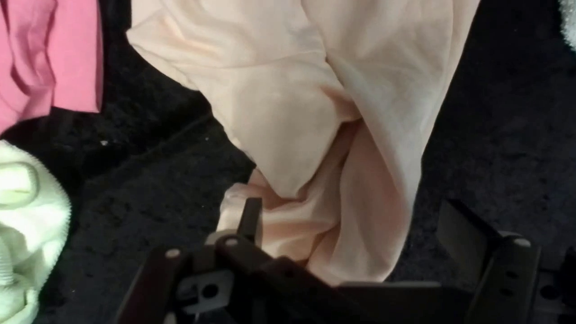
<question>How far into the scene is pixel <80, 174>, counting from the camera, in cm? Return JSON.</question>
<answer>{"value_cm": 24.5}</answer>
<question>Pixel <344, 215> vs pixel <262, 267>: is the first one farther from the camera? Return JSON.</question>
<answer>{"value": true}</answer>
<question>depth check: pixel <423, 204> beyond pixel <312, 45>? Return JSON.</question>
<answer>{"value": true}</answer>
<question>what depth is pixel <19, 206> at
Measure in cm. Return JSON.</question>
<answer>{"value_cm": 20.8}</answer>
